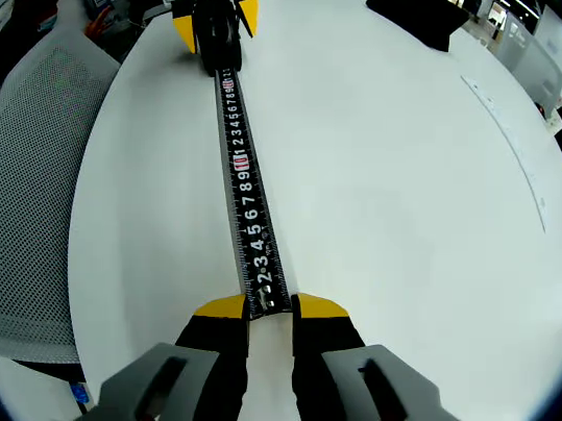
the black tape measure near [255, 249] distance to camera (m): 0.13
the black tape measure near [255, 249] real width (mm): 25
